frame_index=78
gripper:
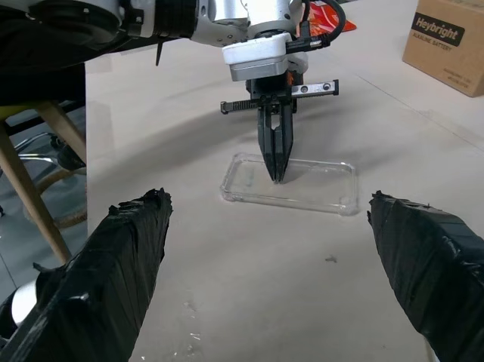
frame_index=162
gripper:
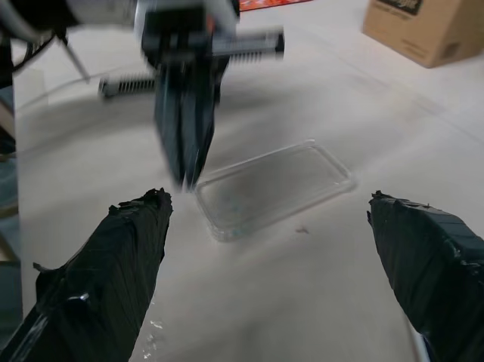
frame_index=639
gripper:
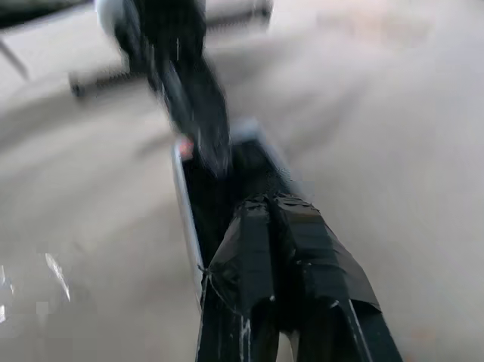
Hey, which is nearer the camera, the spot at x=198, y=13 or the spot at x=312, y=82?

spot at x=198, y=13

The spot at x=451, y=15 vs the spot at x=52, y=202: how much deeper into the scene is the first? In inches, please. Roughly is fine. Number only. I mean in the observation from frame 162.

4

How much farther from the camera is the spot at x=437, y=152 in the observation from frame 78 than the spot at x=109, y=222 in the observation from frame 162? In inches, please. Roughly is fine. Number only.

9

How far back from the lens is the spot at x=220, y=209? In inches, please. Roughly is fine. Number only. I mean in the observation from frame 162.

9

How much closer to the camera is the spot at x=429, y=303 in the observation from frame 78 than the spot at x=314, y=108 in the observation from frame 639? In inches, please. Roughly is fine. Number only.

5

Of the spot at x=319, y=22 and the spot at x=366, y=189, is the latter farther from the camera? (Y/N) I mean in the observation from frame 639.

N

